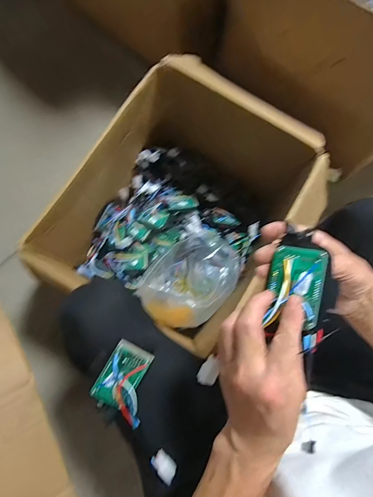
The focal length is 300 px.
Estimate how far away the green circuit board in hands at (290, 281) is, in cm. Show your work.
Opposite edges: (317, 249), (303, 330)
Physical size ~ 8.1 cm
Size in pixels = sqrt((317 - 303)**2 + (330 - 249)**2) = 82 px
Distance from the camera = focal length * physical size / size in pixels = 300 * 8.1 / 82 = 29.6 cm
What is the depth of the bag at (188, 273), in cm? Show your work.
Opposite edges: (152, 319), (228, 243)
Physical size ~ 27.4 cm
Size in pixels = sqrt((228 - 152)**2 + (319 - 243)**2) = 107 px
Distance from the camera = focal length * physical size / size in pixels = 300 * 27.4 / 107 = 76.8 cm
